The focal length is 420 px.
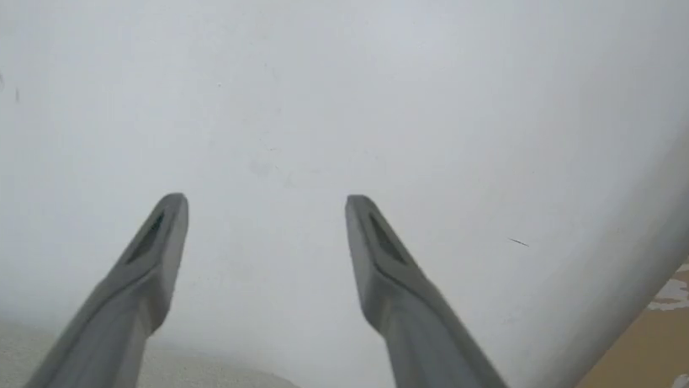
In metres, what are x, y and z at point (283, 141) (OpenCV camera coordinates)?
(-0.067, -0.058, 0.455)

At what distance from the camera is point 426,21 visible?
1.437 ft

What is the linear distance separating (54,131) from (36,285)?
0.687 ft

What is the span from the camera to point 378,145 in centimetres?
49.2

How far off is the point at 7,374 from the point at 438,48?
1.674 feet

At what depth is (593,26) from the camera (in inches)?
19.81

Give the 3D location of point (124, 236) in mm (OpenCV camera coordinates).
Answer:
(-256, 51, 457)

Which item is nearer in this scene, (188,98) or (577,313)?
(188,98)

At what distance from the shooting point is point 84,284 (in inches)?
18.69

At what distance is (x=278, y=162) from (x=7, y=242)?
12.81 inches

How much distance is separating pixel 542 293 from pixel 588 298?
94 millimetres

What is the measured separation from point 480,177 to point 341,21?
10.65 inches

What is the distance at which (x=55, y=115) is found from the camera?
36.7 cm

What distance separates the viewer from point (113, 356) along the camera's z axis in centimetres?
6.3

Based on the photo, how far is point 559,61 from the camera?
51.2 cm

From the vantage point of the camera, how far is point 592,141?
0.584 m

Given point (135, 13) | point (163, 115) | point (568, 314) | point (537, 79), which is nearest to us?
point (135, 13)

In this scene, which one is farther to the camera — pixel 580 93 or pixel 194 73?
pixel 580 93

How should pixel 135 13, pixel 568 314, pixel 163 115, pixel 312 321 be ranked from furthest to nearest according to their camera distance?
pixel 568 314 → pixel 312 321 → pixel 163 115 → pixel 135 13

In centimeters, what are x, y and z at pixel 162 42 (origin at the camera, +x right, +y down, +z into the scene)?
(-17.3, -14.5, 36.4)

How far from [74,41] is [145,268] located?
0.372 meters

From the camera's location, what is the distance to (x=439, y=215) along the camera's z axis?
56.9cm

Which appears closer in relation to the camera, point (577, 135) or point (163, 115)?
point (163, 115)
